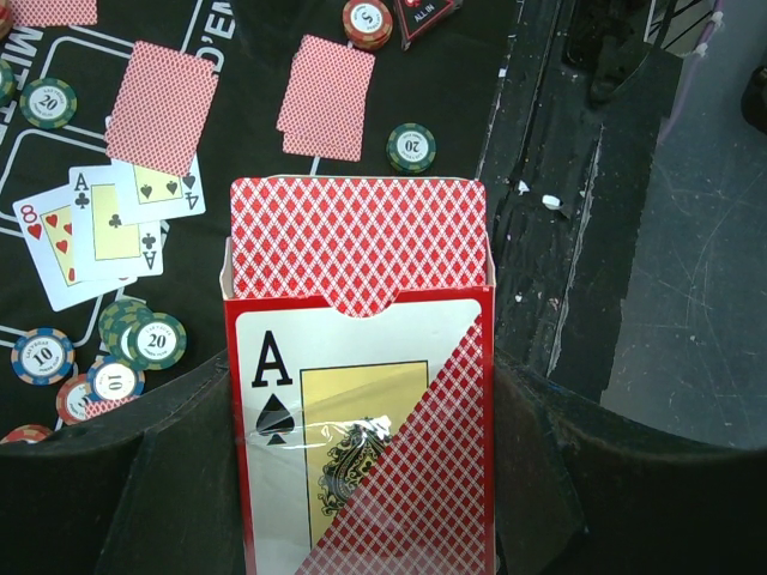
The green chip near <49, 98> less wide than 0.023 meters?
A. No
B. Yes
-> A. No
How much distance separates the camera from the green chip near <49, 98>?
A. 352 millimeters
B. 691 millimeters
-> A. 352 millimeters
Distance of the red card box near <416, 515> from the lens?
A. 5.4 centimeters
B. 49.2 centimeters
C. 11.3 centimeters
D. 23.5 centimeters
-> A. 5.4 centimeters
